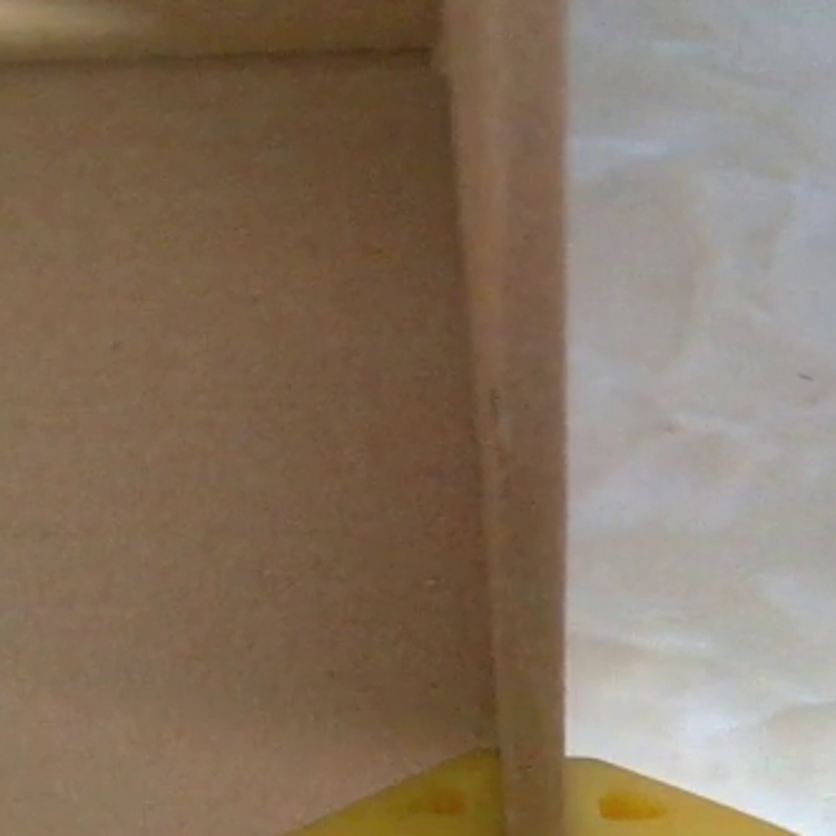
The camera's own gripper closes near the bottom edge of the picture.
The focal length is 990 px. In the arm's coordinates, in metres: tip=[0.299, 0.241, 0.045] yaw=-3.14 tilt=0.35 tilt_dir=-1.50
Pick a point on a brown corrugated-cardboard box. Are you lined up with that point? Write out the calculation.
Brown corrugated-cardboard box: pixel (126, 551)
Going straight down, the gripper lands at: (525, 678)
Offset right in the picture ≈ -0.049 m
Offset up in the picture ≈ 0.018 m
Picture right, in the arm's axes = (cos(yaw), sin(yaw)) = (cos(-3.14), sin(-3.14)) = (-1.000, -0.002)
Picture up, in the arm's axes = (-sin(yaw), cos(yaw)) = (0.002, -1.000)
Move = offset right * picture right + offset up * picture up = -0.049 * (-1.000, -0.002) + 0.018 * (0.002, -1.000) = (0.049, -0.018) m
Goal = tip + move = (0.299, 0.241) + (0.049, -0.018) = (0.348, 0.223) m
Length of the move = sqrt(0.049^2 + (-0.018)^2) = 0.052 m
Lined up (within 0.02 m)? 0.052 >= 0.02, so no
